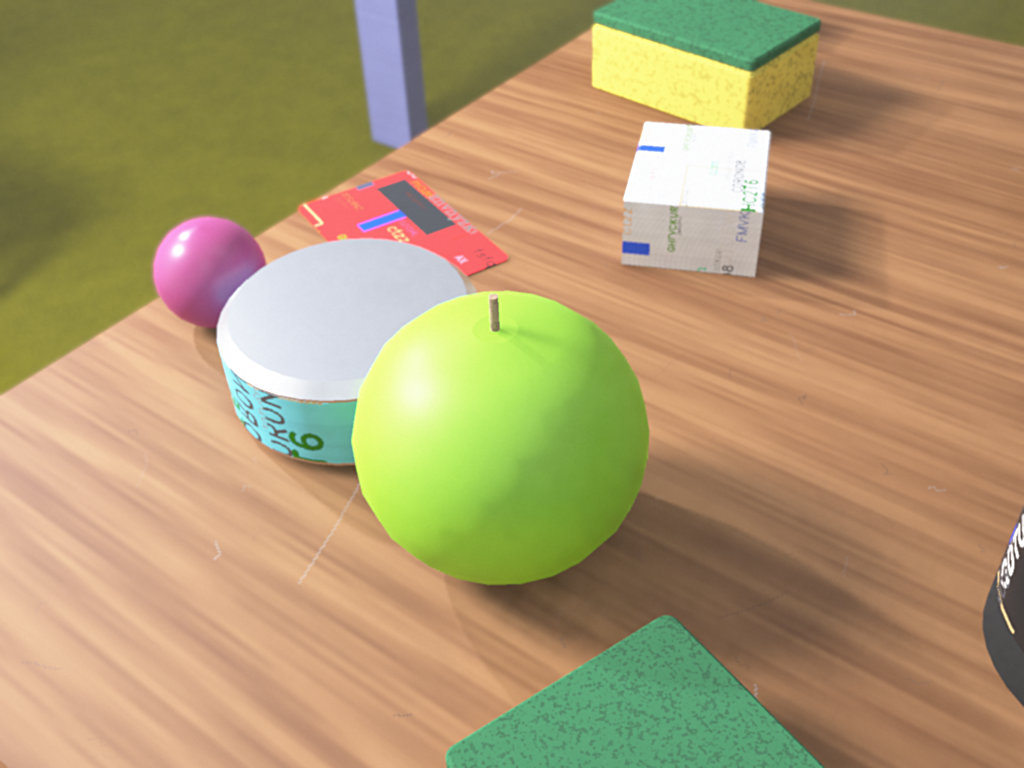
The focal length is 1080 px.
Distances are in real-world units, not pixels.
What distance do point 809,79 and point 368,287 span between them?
271 mm

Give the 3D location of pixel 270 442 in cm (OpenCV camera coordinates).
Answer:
(-7.6, 1.8, 33.9)

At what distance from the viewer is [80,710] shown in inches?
10.90

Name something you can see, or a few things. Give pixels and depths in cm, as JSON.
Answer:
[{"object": "sponge", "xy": [706, 58], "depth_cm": 48.2}, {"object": "ball", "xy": [205, 268], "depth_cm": 37.1}]

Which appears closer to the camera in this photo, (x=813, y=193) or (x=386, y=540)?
(x=386, y=540)

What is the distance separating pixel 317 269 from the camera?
363mm

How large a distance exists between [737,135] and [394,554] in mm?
230

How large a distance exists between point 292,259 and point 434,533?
14.1 cm

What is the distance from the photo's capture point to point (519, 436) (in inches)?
10.08

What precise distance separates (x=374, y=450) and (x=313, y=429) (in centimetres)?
6.2

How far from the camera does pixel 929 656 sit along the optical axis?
0.920ft

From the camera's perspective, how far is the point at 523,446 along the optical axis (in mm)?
256

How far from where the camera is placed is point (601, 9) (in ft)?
1.687

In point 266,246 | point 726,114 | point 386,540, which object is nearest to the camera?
point 386,540

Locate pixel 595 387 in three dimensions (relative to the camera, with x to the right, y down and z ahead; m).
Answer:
(0.021, 0.001, 0.267)

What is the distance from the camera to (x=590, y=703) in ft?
0.787

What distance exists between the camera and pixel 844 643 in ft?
0.933

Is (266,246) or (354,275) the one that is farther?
(266,246)
